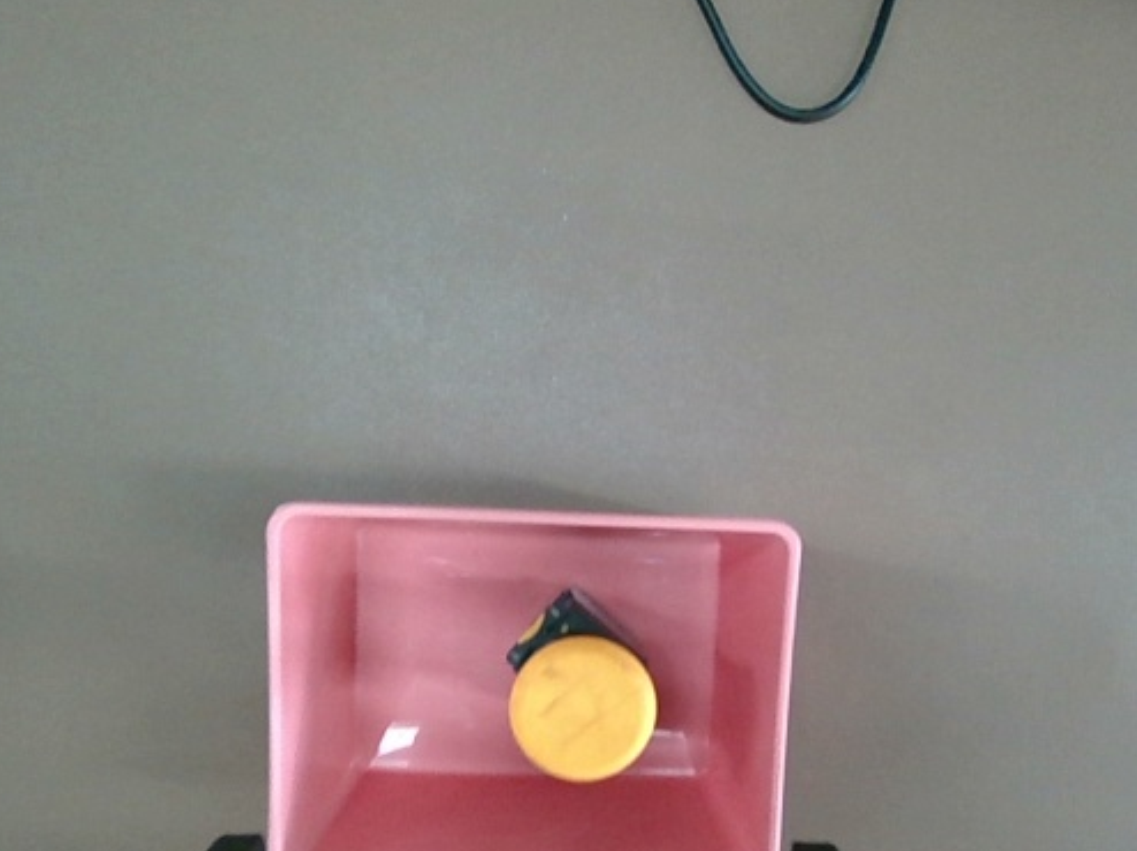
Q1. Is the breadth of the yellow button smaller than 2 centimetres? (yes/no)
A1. No

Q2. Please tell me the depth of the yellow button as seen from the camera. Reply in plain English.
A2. The estimated depth of the yellow button from the camera is 23.3 centimetres.

